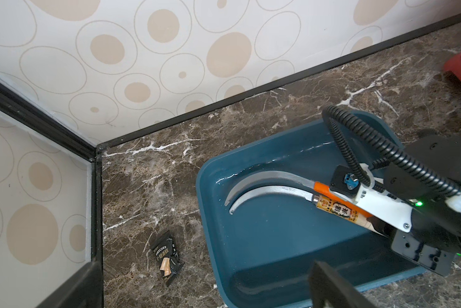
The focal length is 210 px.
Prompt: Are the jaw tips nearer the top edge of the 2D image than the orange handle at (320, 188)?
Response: no

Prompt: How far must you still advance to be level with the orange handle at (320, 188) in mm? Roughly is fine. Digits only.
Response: 242

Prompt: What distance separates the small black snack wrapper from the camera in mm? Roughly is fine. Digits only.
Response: 411

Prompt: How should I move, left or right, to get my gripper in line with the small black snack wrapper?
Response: left

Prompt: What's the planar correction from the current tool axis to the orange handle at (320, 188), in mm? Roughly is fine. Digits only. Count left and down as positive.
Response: -201, 131

